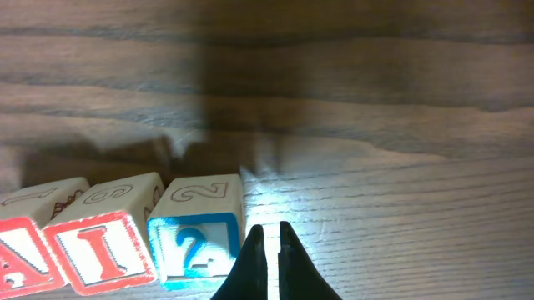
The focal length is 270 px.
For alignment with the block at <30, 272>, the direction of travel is left.
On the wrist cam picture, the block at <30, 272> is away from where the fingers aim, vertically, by 0.4 cm down.
